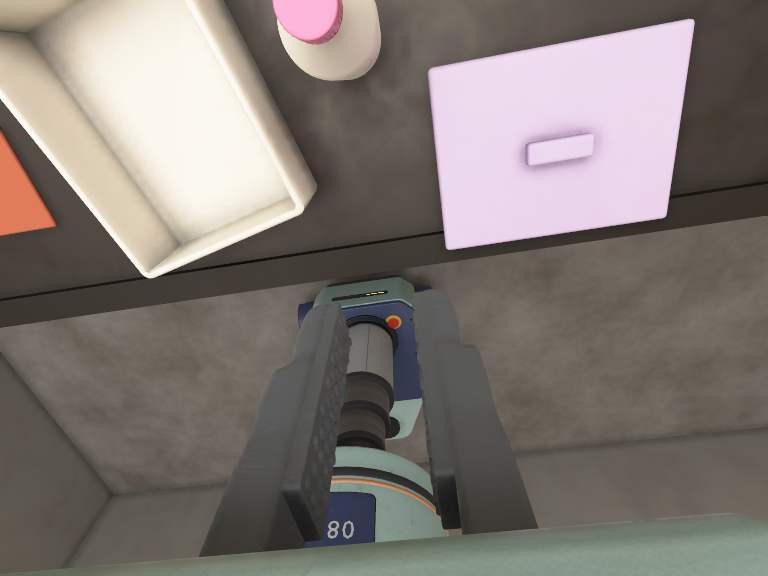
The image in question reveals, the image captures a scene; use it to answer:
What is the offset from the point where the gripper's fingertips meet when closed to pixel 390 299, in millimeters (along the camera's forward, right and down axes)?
(1008, 20, 33)

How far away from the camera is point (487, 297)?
4.580 ft

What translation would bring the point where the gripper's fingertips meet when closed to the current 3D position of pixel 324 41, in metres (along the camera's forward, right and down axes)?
(0.087, -0.033, -0.142)

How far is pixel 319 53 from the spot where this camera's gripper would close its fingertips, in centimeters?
19.6

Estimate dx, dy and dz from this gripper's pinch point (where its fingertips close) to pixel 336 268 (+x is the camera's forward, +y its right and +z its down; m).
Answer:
(0.368, -0.061, -0.026)

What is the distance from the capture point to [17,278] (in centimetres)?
52.5

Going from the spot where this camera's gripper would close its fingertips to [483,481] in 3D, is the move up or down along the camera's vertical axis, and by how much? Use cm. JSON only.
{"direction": "down", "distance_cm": 2.8}

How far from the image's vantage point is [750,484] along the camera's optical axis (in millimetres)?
1501

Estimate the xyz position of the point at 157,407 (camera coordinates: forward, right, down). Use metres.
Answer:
(1.667, -0.975, 0.514)

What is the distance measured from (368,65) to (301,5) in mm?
145

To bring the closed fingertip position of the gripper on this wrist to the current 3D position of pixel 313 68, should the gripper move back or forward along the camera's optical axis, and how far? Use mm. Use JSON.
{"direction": "forward", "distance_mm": 139}

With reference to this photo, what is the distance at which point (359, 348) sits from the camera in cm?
104.1

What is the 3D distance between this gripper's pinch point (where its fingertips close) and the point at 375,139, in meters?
0.346

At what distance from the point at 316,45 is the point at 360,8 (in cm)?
4.0

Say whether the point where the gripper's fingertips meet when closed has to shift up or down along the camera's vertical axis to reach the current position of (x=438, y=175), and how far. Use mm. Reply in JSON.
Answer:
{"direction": "up", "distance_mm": 129}

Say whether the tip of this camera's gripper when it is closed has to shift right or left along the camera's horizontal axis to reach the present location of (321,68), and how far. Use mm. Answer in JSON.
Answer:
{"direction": "left", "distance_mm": 43}

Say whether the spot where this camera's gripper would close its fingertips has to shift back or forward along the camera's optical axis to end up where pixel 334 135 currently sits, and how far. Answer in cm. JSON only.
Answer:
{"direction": "forward", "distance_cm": 30.0}

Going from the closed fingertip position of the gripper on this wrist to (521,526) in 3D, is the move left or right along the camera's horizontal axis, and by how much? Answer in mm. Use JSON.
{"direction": "right", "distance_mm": 19}

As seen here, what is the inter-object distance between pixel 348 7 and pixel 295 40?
3.9 cm

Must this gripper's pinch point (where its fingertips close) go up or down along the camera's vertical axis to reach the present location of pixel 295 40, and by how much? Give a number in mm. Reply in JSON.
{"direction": "up", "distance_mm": 160}
